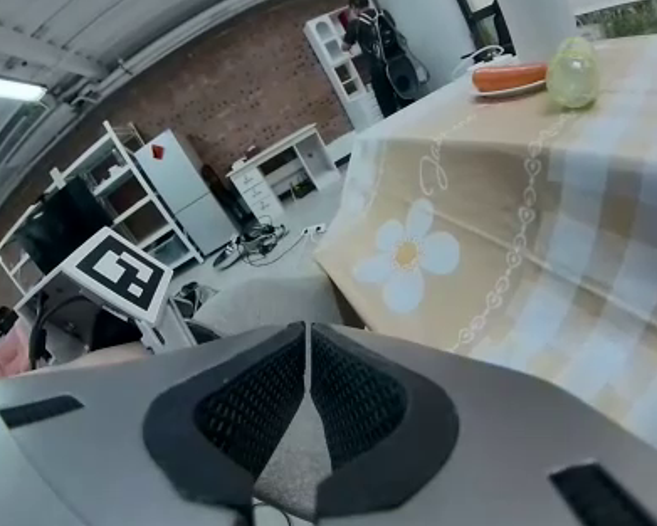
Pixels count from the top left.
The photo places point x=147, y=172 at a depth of 232 cm.
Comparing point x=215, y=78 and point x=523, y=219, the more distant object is point x=215, y=78.
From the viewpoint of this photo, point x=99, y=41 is 145 cm away.
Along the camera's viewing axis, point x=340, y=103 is 302 cm out.
